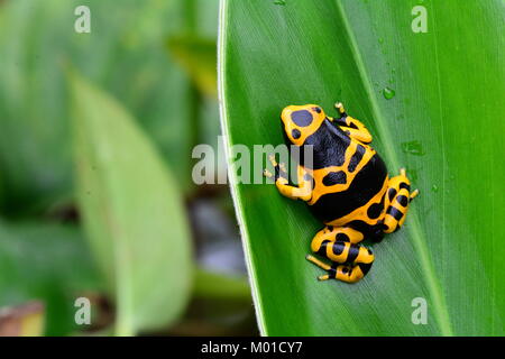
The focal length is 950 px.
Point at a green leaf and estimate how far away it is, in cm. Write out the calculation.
Location: (130, 213)
Endpoints: (79, 76), (162, 325)
Size in the image = sqrt((162 - 79)^2 + (325 - 76)^2) = 262 px
Real size: about 7.0 cm
Distance from the camera = focal length * real size / size in the image = 950 * 7.0 / 262 = 25.4 cm
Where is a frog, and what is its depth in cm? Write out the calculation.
Location: (340, 187)
Endpoints: (311, 104), (369, 268)
Size in the image = sqrt((369 - 311)^2 + (268 - 104)^2) = 174 px
Real size: about 3.6 cm
Distance from the camera = focal length * real size / size in the image = 950 * 3.6 / 174 = 19.7 cm
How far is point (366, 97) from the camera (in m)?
0.193
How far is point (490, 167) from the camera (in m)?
0.192
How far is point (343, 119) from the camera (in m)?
0.195
